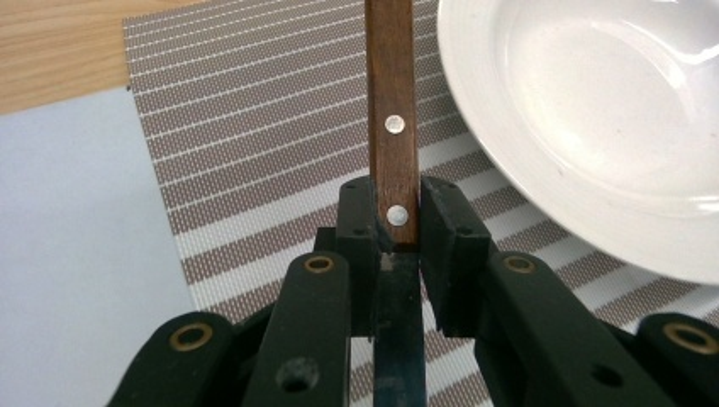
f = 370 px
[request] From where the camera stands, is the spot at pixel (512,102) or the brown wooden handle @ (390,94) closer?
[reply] the brown wooden handle @ (390,94)
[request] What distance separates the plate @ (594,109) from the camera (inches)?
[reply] 7.7 in
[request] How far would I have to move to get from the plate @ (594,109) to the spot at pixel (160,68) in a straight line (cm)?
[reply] 23.0 cm
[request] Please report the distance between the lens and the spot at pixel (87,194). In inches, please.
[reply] 6.3 in
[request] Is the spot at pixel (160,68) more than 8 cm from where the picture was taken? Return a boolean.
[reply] true
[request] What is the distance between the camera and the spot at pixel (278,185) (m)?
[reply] 0.171 m
